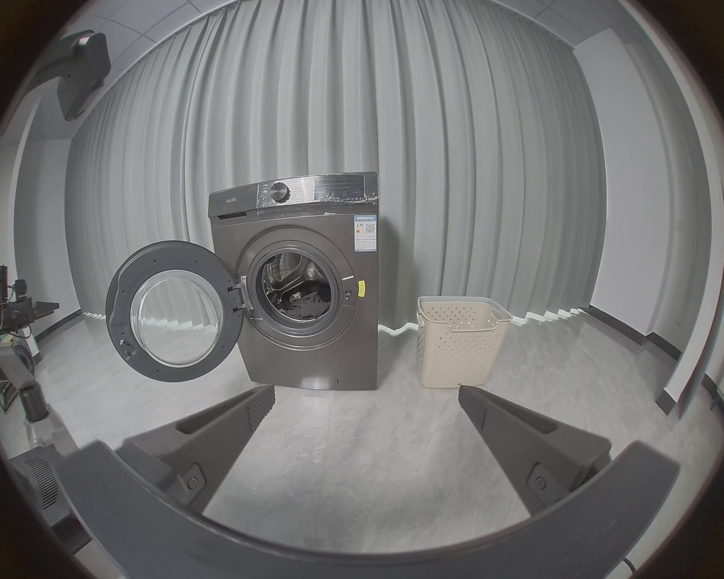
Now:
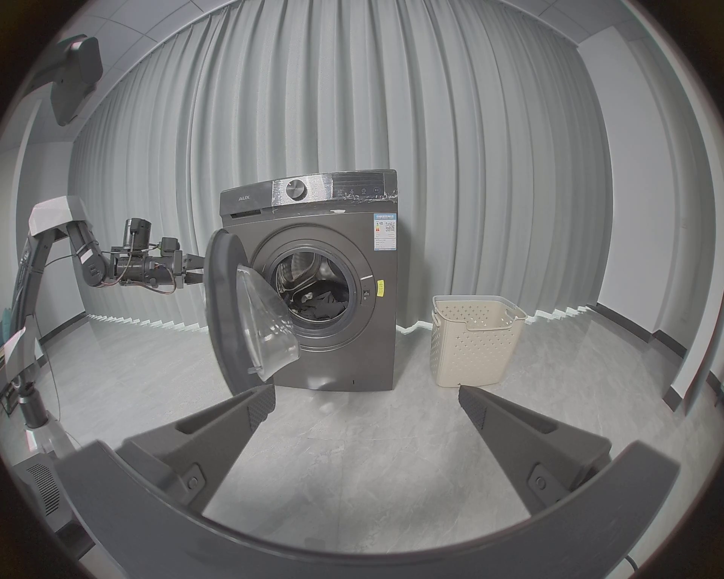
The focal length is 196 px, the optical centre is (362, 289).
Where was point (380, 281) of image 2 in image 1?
[361, 281]
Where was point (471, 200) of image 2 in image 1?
[461, 202]
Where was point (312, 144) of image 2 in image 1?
[302, 146]
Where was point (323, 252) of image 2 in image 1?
[305, 253]
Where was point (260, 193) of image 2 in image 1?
[246, 195]
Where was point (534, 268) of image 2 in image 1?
[525, 270]
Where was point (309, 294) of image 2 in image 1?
[297, 294]
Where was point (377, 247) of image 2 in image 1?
[357, 248]
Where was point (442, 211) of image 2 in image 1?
[431, 213]
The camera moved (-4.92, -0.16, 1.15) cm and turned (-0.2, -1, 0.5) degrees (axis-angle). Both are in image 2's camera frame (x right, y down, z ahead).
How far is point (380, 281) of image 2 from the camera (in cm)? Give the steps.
Same point in image 1: (361, 281)
Lens distortion: small
Without the rotation = (361, 281) rotated by (0.2, 1, -0.5) degrees = (364, 280)
Parallax in x = 364 − 380 = -16 px
Pixels from centre = 364 − 362 = 2 px
Depth = (focal length × move right − pixels from centre × move ahead) ÷ parallax = (196 × (-4.92) − 2 × 1.15) ÷ (-16) = (-964.32 − 2.3) ÷ (-16) = -966.62 ÷ (-16) = 60.4 cm
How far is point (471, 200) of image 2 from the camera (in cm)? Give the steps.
Same point in image 1: (461, 202)
Lens distortion: too large to triangulate
Estimated depth ≈ 100.8 cm
